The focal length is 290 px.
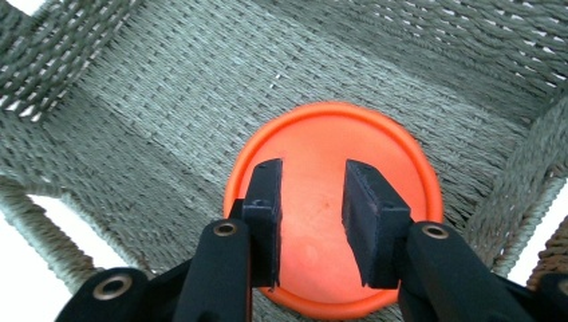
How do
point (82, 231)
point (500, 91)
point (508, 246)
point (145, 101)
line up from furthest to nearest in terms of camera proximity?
1. point (145, 101)
2. point (500, 91)
3. point (82, 231)
4. point (508, 246)

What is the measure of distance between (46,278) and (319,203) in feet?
0.86

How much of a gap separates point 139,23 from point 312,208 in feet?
0.87

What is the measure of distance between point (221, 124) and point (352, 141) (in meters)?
0.12

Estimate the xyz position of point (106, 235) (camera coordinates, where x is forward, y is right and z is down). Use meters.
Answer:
(0.178, -0.108, 0.045)

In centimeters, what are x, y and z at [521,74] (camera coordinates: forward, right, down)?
(20.6, 17.1, -6.3)

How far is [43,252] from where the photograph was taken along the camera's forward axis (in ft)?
0.43

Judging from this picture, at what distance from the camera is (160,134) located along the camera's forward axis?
0.882 feet

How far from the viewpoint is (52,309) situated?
0.839 ft

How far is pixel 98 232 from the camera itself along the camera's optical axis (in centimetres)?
17.9

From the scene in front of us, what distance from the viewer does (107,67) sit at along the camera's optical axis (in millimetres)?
298

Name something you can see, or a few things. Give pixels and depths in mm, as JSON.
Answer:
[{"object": "round orange plastic plate", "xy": [391, 161], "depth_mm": 210}]

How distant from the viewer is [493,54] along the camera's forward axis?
20.5cm

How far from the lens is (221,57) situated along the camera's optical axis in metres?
0.28

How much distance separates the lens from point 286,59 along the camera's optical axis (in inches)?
10.30

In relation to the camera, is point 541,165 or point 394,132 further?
point 394,132

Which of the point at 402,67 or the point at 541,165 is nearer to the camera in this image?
the point at 541,165

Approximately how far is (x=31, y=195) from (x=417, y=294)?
0.21 meters
